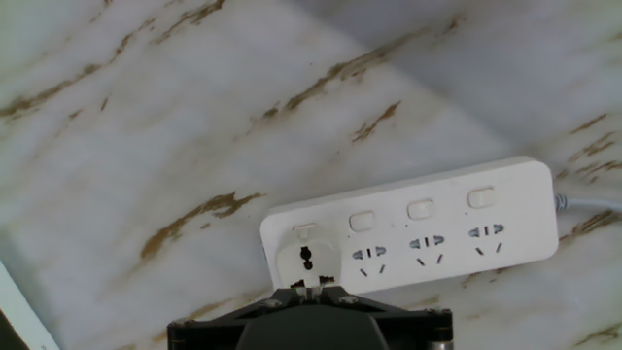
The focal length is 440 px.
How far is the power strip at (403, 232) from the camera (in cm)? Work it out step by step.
Real span ≈ 20.7 cm
Edges: (267, 260), (553, 203)
Span in pixels = √((553 - 267)² + (260 - 203)²) = 292 px
Depth = focal length × real span / span in pixels = 440 × 20.7 / 292 = 31.2 cm
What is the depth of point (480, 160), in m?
0.333
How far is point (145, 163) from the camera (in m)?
0.342
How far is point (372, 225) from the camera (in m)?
0.317
